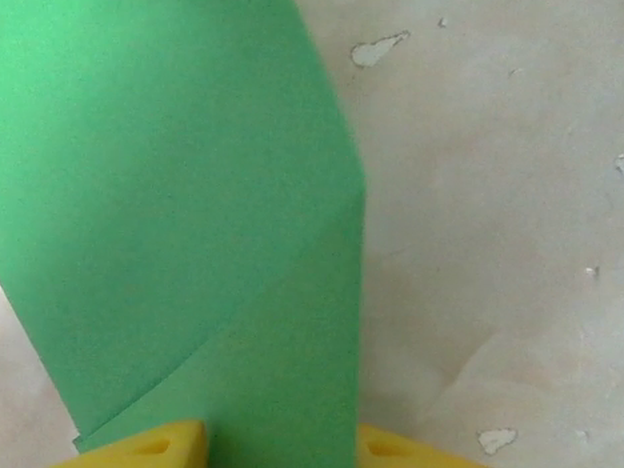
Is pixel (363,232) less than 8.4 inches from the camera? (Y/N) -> Y
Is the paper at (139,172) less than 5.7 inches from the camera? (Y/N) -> Y
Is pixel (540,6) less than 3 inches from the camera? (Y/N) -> N
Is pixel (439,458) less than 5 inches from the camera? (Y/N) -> Y
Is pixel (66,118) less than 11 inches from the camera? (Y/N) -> Y
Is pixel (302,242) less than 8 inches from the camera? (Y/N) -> Y
